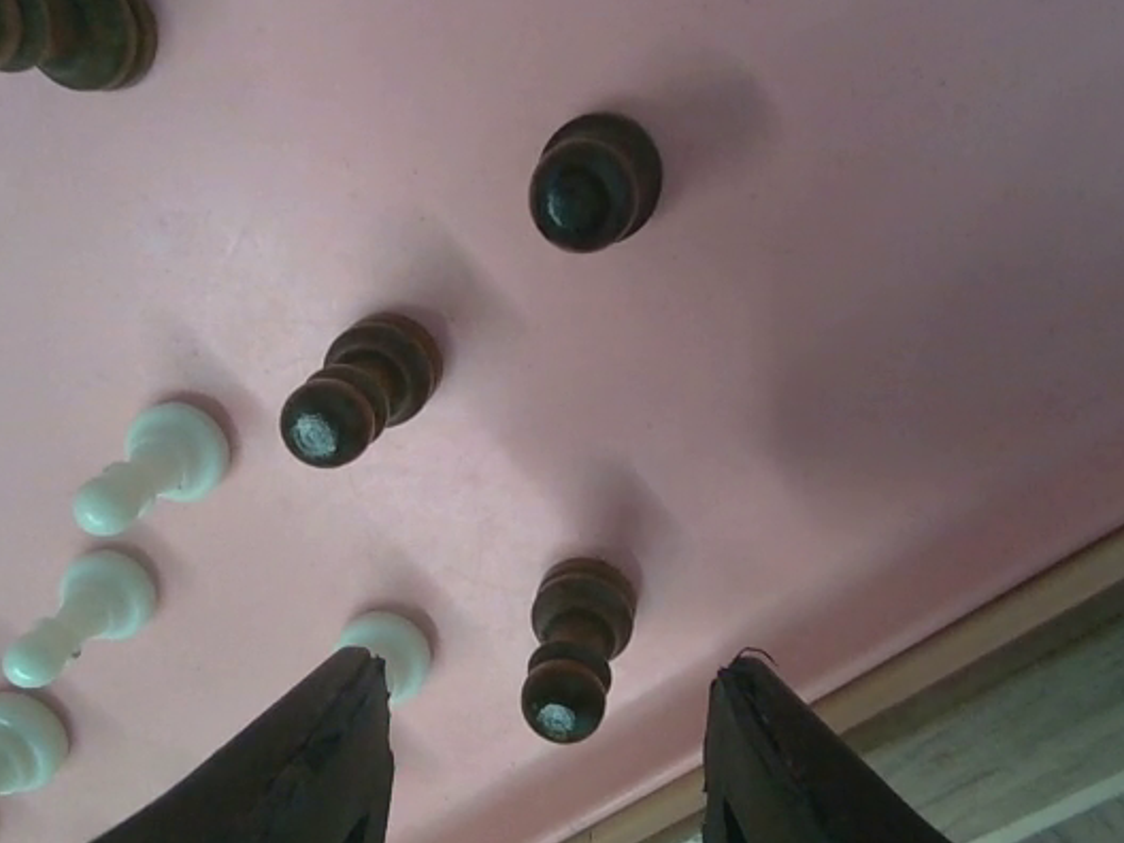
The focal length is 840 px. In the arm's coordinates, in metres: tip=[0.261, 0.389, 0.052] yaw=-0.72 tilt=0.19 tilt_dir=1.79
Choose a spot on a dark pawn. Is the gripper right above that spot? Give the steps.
Dark pawn: at (69, 20)
Where the gripper would land: (581, 593)
Offset right in the image ≈ -0.062 m
Offset up in the image ≈ 0.073 m
Image right, in the arm's axes = (cos(yaw), sin(yaw)) = (cos(-0.72), sin(-0.72)) = (0.752, -0.659)
Image up, in the arm's axes = (-sin(yaw), cos(yaw)) = (0.659, 0.752)
Move = offset right × image right + offset up × image up = -0.062 × (0.752, -0.659) + 0.073 × (0.659, 0.752) = (0.001, 0.096) m
Goal = tip + move = (0.261, 0.389) + (0.001, 0.096) = (0.262, 0.485) m
Length of the move = √(0.001² + 0.096²) = 0.096 m
Lined up (within 0.02 m)? 0.096 ≥ 0.02, so no
